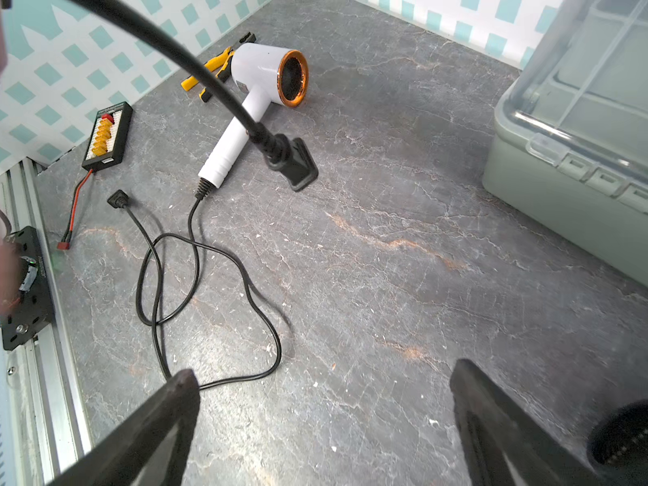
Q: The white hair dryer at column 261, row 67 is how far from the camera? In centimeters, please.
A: The camera sees the white hair dryer at column 261, row 67 at a depth of 40.4 cm.
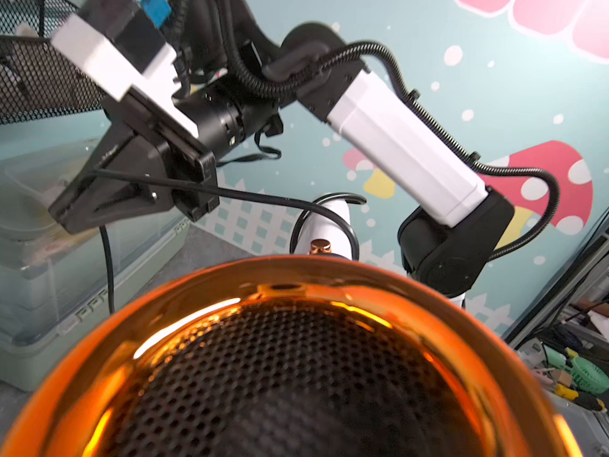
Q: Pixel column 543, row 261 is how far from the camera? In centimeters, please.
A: The camera sees pixel column 543, row 261 at a depth of 71.4 cm.
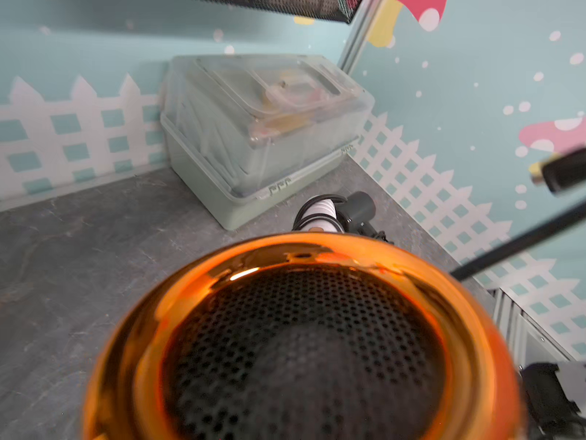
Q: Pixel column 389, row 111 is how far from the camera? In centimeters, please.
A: The camera sees pixel column 389, row 111 at a depth of 70.3 cm.
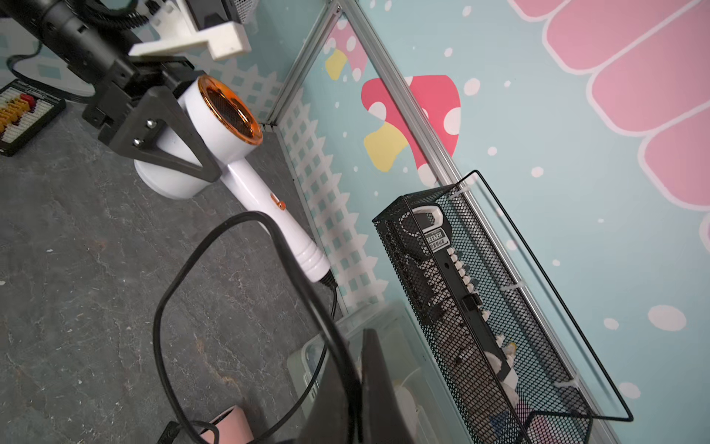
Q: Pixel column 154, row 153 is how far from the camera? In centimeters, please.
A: The camera sees pixel column 154, row 153 at a depth of 21.6 cm.
